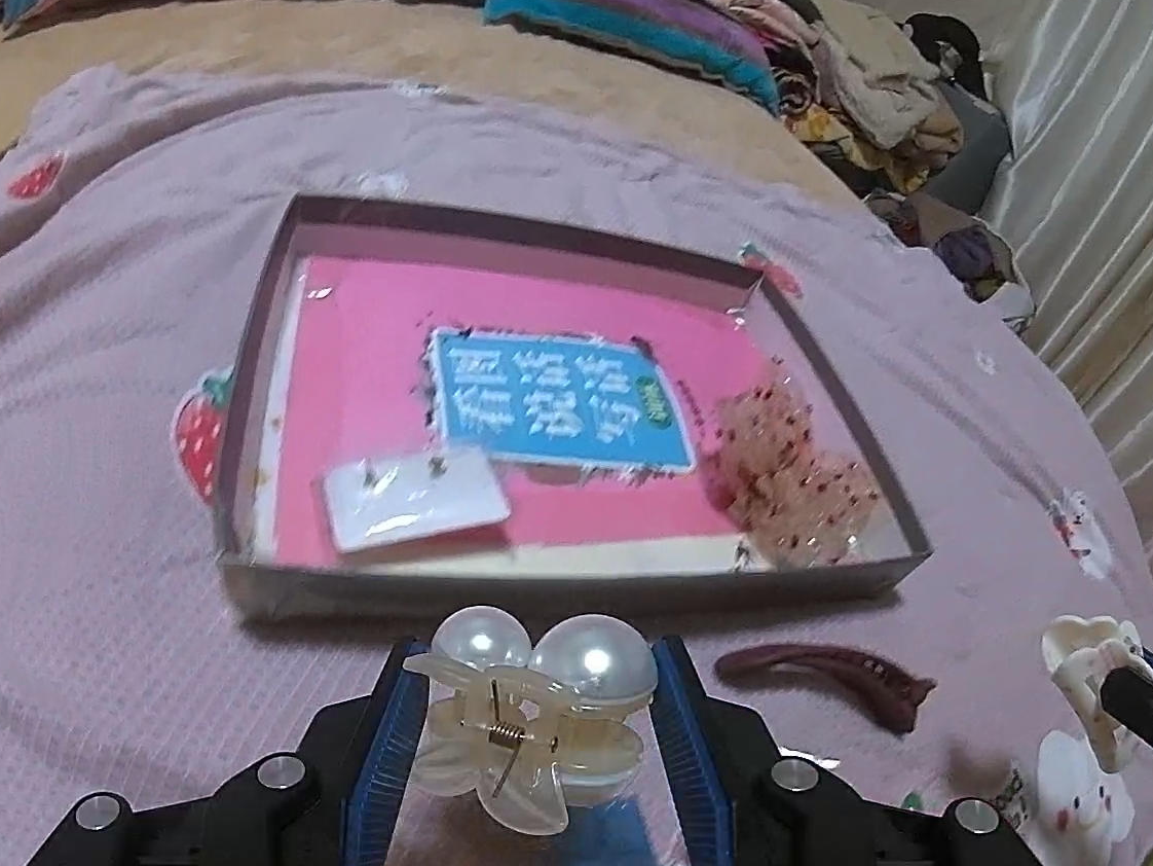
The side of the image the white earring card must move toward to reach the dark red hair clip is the right.
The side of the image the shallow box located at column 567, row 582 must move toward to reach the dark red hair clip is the right.
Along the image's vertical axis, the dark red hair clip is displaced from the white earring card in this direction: down.
